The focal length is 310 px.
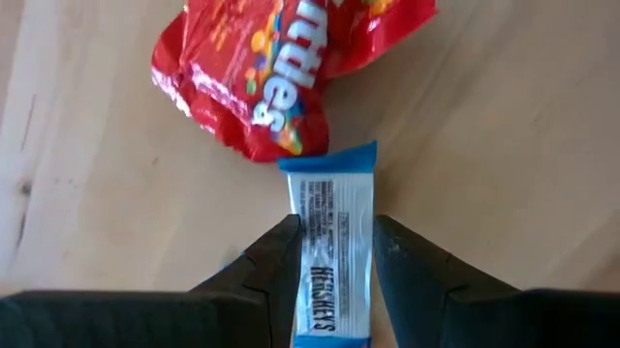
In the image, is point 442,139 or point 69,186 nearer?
point 442,139

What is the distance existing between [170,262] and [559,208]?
6.26 inches

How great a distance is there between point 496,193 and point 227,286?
0.10 m

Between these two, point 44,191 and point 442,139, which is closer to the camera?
point 442,139

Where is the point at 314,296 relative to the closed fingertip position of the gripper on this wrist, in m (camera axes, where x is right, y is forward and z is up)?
(-0.009, 0.005, -0.025)

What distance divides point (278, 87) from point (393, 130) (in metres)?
0.04

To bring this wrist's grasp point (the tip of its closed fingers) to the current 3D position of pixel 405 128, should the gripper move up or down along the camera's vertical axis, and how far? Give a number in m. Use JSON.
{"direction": "up", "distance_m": 0.036}

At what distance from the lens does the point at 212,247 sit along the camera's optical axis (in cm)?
13.8

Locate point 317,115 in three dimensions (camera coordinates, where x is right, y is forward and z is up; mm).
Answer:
(2, 100, 20)

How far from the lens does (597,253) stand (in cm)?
11.3

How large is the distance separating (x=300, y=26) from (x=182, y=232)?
0.10 m

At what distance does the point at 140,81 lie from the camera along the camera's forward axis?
0.396ft

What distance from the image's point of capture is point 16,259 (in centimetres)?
15.8

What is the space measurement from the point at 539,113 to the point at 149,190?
15.1 centimetres

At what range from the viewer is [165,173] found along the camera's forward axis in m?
0.13

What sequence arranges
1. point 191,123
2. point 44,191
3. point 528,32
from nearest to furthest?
1. point 528,32
2. point 191,123
3. point 44,191

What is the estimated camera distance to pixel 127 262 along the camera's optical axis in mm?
147

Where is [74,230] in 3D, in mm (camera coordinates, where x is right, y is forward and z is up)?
(-112, 147, -26)

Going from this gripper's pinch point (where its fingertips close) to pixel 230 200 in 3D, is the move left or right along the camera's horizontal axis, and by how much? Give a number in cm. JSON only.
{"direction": "left", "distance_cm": 4.4}

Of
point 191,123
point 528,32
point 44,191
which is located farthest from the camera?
point 44,191

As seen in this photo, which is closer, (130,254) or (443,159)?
(443,159)

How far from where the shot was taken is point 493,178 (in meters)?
0.11

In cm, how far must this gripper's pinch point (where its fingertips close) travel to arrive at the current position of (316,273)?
1.8

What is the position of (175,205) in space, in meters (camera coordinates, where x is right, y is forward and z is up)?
(-0.058, 0.134, -0.012)

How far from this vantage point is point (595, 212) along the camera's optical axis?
109mm

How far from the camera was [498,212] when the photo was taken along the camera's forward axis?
11.4cm
